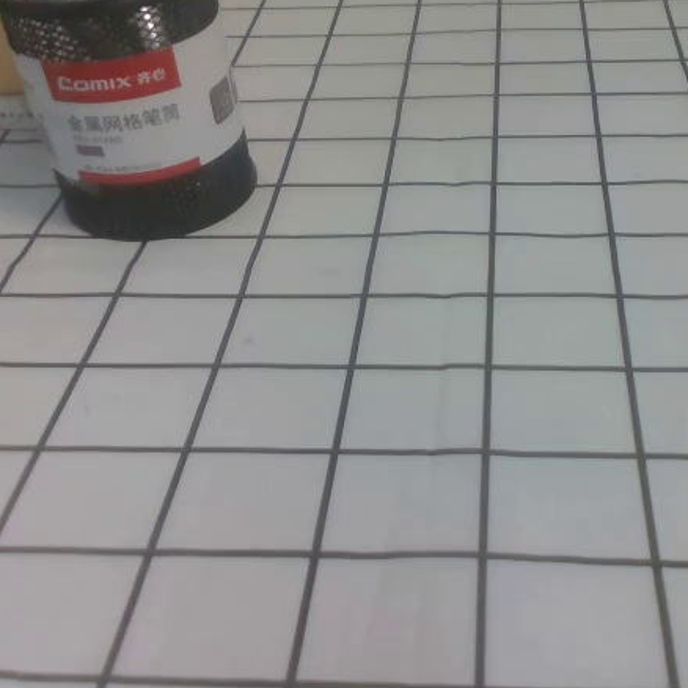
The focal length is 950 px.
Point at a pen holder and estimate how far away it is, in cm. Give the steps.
Location: (145, 128)
Edges: (27, 102), (232, 72)
Size in the image = sqrt((232 - 27)**2 + (102 - 72)**2) = 207 px
Physical size ~ 7.8 cm
Distance = focal length * physical size / size in the image = 950 * 7.8 / 207 = 35.8 cm
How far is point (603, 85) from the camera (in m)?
0.48
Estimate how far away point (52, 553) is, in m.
0.28
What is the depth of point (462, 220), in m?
0.40
